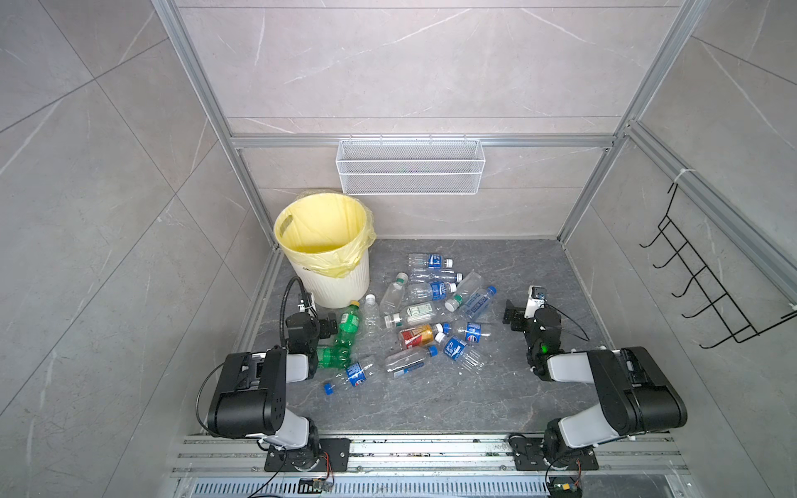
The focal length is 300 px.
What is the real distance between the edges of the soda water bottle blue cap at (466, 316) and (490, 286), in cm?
14.7
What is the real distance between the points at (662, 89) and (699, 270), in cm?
49.8
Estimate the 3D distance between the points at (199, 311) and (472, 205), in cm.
94.7
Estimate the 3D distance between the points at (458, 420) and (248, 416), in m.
0.554
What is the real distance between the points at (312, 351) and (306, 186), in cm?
59.8
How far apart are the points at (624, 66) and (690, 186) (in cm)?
37.1
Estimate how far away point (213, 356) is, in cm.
89.1
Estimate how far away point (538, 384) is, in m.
0.866
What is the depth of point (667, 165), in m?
0.752
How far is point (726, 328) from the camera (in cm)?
61.7
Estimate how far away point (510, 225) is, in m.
1.223
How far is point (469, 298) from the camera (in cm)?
99.8
